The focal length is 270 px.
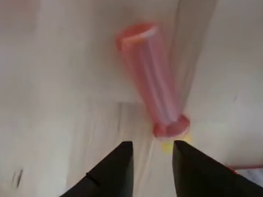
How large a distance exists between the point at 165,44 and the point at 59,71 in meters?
0.05

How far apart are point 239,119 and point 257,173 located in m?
0.04

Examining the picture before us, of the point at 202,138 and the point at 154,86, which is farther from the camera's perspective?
the point at 202,138

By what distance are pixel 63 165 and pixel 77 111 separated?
0.111ft

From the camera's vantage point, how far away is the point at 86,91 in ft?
0.44

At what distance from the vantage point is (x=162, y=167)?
0.523ft

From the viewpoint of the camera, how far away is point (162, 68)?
131mm

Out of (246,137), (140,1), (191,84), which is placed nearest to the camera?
(140,1)

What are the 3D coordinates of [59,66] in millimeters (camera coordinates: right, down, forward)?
(-33, -15, 126)

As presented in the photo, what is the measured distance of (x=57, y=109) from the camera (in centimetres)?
13.4

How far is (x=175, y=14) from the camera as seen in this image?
0.413 ft

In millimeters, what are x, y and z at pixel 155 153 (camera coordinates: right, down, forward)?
(14, 32, 155)

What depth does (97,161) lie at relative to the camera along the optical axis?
0.15m

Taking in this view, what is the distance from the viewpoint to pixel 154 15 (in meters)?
0.12

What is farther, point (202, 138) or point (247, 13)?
point (202, 138)

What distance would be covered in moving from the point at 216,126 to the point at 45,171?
99mm

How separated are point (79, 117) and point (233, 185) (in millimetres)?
88

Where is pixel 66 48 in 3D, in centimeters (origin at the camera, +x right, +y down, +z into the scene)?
(-2.9, -2.3, 12.3)

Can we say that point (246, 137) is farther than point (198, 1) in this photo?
Yes

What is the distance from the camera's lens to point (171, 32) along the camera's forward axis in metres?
0.13

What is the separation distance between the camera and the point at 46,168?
14.6 cm

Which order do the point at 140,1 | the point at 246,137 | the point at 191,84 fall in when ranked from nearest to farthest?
the point at 140,1 < the point at 191,84 < the point at 246,137
